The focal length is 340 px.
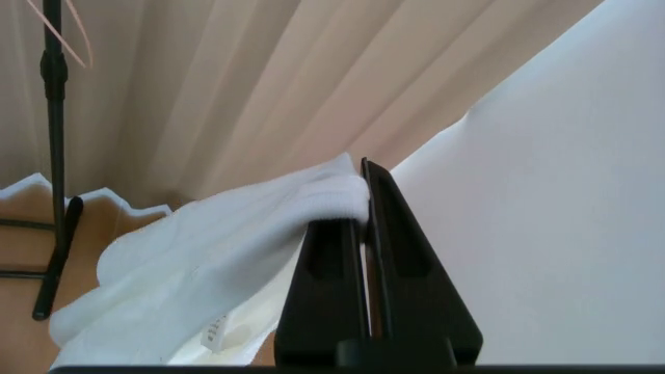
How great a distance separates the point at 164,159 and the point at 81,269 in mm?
483

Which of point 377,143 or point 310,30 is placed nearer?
point 310,30

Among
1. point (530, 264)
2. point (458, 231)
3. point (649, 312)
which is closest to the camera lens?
point (649, 312)

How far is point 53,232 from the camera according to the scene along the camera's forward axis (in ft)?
3.698

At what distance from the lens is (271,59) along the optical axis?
76.5 cm

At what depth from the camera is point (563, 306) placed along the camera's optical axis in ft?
2.440

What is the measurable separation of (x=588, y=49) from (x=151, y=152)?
121.5cm

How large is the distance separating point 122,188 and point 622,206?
146.5 centimetres

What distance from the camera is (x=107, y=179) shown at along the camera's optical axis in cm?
120.8

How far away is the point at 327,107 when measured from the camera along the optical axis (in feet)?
3.039

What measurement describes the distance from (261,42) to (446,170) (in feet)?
2.257

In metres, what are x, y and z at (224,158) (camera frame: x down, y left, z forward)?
(-0.091, 0.329, 1.052)

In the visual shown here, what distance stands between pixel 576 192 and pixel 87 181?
144.5 cm

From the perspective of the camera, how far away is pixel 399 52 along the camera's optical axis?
79.6 centimetres

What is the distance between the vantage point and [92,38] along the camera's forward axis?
697 mm

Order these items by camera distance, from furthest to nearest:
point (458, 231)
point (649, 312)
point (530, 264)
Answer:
point (458, 231) > point (530, 264) > point (649, 312)

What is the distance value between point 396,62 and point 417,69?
0.062m

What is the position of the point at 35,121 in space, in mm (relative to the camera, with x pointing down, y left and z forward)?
(-191, 843, 948)

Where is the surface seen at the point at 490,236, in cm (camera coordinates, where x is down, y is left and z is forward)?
(13.4, -43.9, 92.1)

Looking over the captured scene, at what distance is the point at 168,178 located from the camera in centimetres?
118.1

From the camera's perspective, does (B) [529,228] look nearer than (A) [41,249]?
Yes

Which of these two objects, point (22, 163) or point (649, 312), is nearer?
point (649, 312)

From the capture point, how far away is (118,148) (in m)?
1.058
